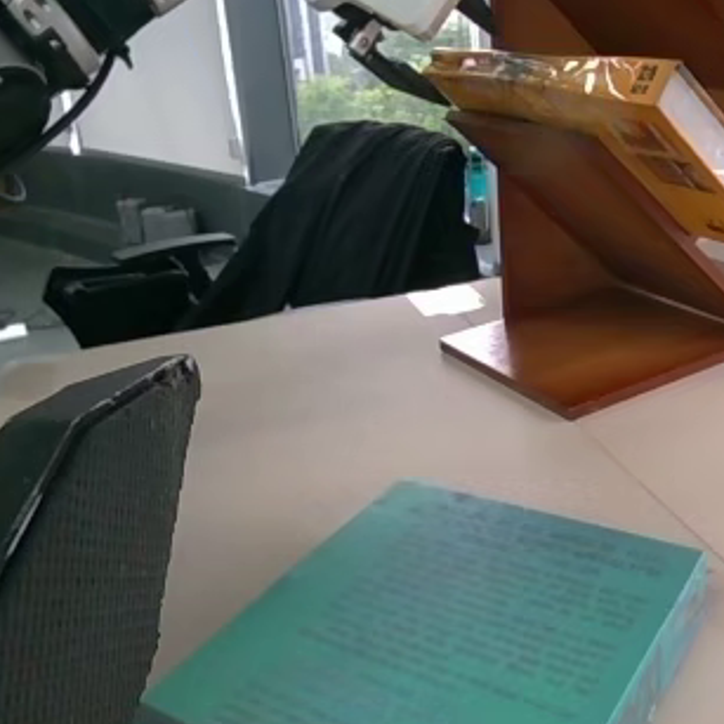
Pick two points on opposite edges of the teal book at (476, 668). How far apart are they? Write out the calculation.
Actual span ≈ 19.8 cm
Endpoints: (178, 668), (678, 668)
Span in pixels = 678 - 178 = 500 px
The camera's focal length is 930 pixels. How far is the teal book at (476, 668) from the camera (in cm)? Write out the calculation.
Distance from the camera = focal length · actual span / span in pixels = 930 · 19.8 / 500 = 36.8 cm
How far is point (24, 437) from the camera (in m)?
0.075
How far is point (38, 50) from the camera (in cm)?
44.8
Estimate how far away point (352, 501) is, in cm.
51.5
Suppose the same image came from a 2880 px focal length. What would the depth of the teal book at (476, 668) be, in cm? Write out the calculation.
Distance from the camera = focal length · actual span / span in pixels = 2880 · 19.8 / 500 = 114.0 cm
